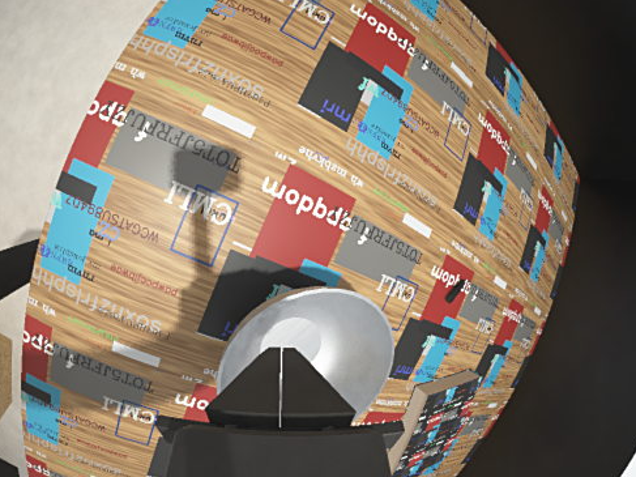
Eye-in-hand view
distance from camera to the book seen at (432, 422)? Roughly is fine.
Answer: Its depth is about 0.38 metres.
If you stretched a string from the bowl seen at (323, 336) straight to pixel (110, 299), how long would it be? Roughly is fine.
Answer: Somewhere around 0.22 metres.
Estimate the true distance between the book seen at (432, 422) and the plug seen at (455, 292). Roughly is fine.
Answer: 0.21 metres
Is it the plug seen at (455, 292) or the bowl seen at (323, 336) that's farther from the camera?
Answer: The plug is further.
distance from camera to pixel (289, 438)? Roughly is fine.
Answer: I'd say 0.08 metres.
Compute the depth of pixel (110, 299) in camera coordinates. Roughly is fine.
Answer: About 0.21 metres from the camera.
